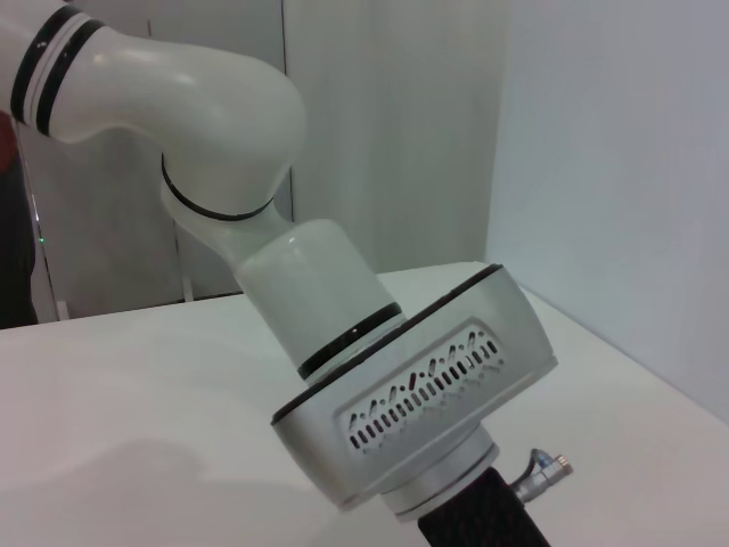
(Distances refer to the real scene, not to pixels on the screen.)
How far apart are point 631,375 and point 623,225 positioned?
0.138 metres

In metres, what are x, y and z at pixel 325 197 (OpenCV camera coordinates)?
(-0.125, -0.207, 1.828)

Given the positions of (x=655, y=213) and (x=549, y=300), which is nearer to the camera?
(x=655, y=213)

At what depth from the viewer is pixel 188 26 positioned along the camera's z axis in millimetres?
1787

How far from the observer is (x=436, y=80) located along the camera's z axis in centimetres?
123.2

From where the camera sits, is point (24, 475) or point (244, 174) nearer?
point (244, 174)

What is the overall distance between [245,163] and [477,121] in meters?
0.884

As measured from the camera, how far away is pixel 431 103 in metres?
1.264

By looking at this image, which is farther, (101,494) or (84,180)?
(84,180)

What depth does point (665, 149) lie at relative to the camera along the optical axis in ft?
1.933

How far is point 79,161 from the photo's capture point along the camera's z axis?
1770 millimetres

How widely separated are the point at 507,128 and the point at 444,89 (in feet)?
1.476

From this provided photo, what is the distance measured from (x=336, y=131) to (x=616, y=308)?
114.0 cm

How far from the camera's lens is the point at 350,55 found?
1558 millimetres

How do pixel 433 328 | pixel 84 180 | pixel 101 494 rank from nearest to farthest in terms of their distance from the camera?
pixel 433 328, pixel 101 494, pixel 84 180

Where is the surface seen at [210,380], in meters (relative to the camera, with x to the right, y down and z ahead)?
(-0.142, 0.092, 0.606)

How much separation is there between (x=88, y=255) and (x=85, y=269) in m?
0.045

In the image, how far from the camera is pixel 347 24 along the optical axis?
154.9 centimetres

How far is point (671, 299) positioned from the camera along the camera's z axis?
60.5 centimetres

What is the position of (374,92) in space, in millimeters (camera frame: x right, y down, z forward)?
(4, -389, 1473)

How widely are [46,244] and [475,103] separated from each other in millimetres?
1266

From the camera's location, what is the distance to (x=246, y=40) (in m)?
1.855

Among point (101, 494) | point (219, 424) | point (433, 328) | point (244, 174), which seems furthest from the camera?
point (219, 424)
